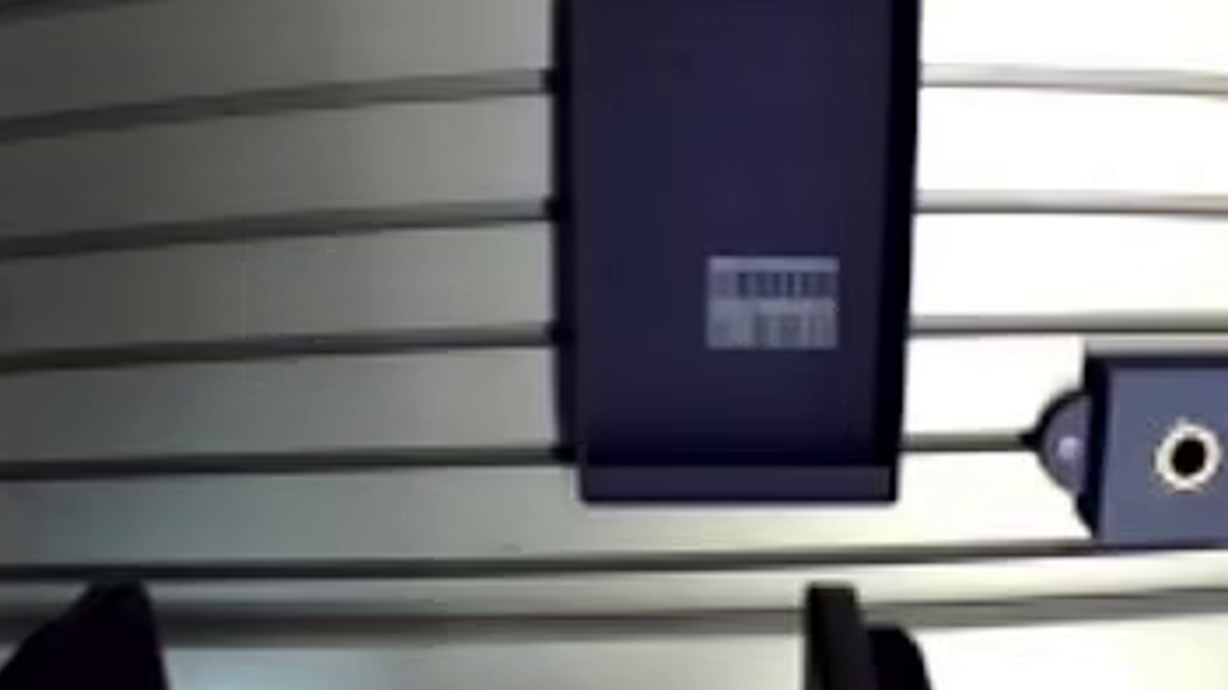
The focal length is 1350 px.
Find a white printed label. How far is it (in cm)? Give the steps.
Position in the image: (771, 295)
Opposite edges: (708, 302), (837, 302)
Size in pixels = 837 − 708 = 129 px
Physical size ≈ 5.0 cm
Depth = focal length × physical size / size in pixels = 1350 × 5.0 / 129 = 52.3 cm
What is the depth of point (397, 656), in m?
0.561
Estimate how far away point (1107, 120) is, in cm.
50.3
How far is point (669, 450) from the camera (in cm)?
53.8
